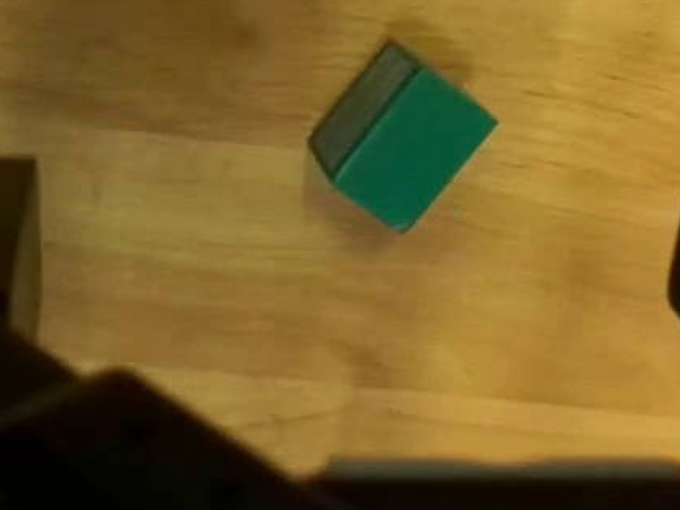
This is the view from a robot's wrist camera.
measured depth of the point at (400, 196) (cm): 33.8
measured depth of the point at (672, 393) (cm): 40.1
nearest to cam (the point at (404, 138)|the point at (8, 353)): point at (8, 353)
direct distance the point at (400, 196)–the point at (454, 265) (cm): 4.5
